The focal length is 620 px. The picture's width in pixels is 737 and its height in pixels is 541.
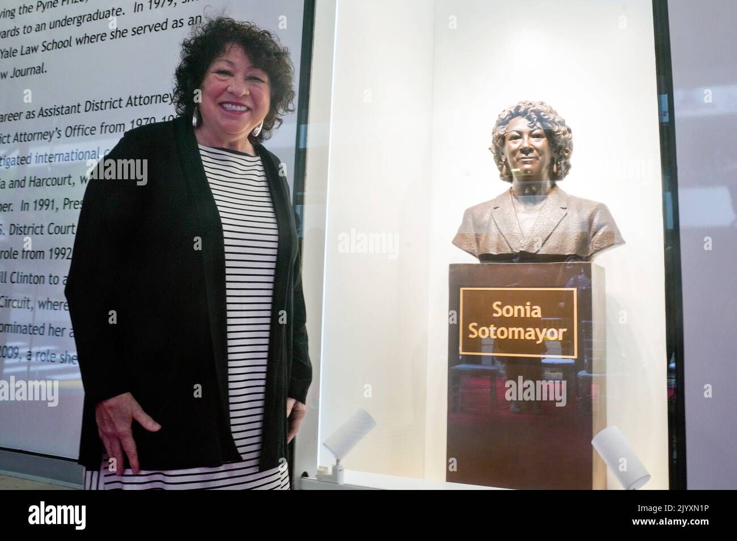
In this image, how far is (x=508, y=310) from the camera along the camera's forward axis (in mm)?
2467

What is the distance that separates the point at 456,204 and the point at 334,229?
0.61 metres

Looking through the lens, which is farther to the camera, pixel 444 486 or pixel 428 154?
pixel 428 154

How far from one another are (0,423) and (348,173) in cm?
208

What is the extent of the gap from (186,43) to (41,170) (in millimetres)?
999

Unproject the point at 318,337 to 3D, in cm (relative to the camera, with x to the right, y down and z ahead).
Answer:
(-21, 29, 262)

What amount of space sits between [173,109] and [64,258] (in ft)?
2.95

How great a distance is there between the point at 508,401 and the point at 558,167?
100 cm

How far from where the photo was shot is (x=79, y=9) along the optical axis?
10.1ft

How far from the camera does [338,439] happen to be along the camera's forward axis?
2516 mm

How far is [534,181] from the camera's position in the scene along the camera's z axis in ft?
8.57

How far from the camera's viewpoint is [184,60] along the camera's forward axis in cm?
272

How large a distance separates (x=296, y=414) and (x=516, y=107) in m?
1.60

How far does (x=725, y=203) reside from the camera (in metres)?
2.11

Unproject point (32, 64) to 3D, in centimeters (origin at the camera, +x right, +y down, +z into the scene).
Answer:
(-172, -105, 316)

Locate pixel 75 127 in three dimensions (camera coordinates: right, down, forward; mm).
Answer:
(-1418, -692, 2982)

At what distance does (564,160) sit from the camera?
2.63m

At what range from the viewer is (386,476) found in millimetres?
2559

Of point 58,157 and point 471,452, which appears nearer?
point 471,452

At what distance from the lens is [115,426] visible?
7.45ft

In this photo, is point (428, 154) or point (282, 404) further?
point (428, 154)
